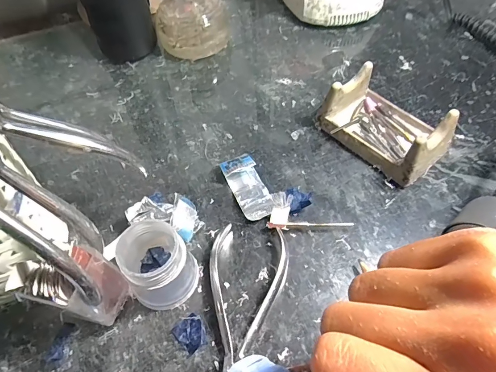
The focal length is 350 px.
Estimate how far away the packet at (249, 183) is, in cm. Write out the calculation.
Edge pixels: (234, 158), (263, 218)
Actual size ≈ 5.3 cm
Size in the image = √((263 − 234)² + (218 − 158)²) = 67 px
Distance from the camera = focal length × actual size ÷ size in the image = 350 × 5.3 ÷ 67 = 27.7 cm
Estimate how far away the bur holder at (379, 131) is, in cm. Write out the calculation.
Edge pixels: (329, 90), (444, 154)
Actual size ≈ 11.1 cm
Size in the image = √((444 − 329)² + (154 − 90)²) = 132 px
Distance from the camera = focal length × actual size ÷ size in the image = 350 × 11.1 ÷ 132 = 29.4 cm
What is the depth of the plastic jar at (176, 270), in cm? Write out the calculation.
Edge pixels: (130, 225), (182, 303)
Actual size ≈ 6.0 cm
Size in the image = √((182 − 130)² + (303 − 225)²) = 94 px
Distance from the camera = focal length × actual size ÷ size in the image = 350 × 6.0 ÷ 94 = 22.3 cm
